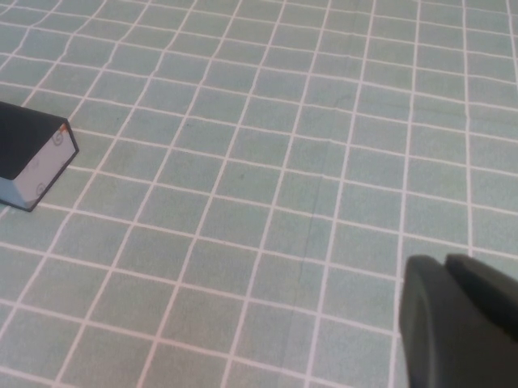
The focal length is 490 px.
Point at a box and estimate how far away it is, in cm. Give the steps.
Location: (38, 145)
Endpoints: (39, 111), (39, 200)
Apparent span = 200 − 111 = 89 px
Physical span ≈ 7.1 cm
Depth = focal length × physical span / apparent span = 490 × 7.1 / 89 = 39.1 cm
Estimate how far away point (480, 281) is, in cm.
10.1
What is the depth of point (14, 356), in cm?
31.2
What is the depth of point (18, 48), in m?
0.509
